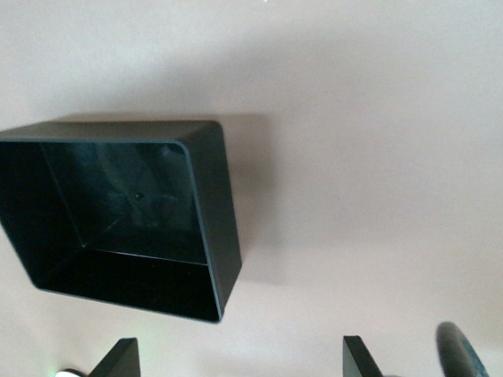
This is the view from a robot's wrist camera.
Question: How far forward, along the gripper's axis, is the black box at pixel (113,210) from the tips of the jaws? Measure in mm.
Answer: approximately 327mm

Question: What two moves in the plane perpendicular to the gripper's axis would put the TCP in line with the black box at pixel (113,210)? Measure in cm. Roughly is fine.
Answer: 20cm to the left; 3cm up

